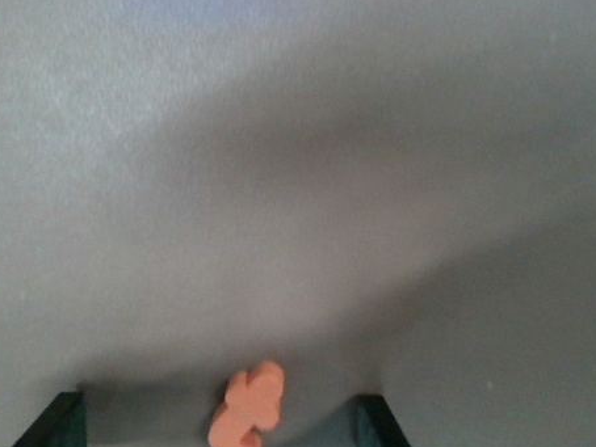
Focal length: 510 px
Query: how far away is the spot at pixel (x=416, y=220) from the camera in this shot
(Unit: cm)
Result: 13.6 cm
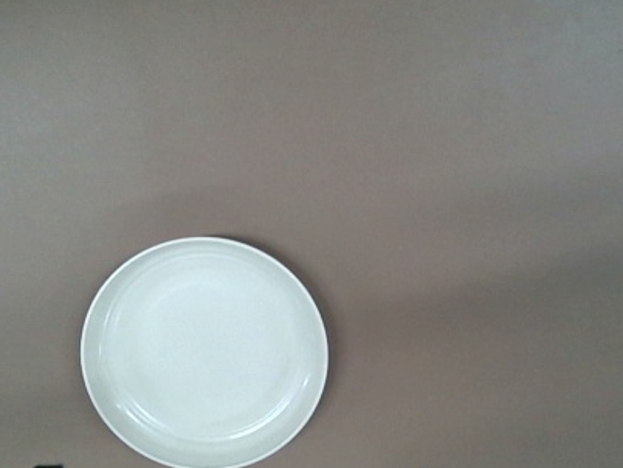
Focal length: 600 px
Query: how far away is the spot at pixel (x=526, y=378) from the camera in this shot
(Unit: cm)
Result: 51.3 cm
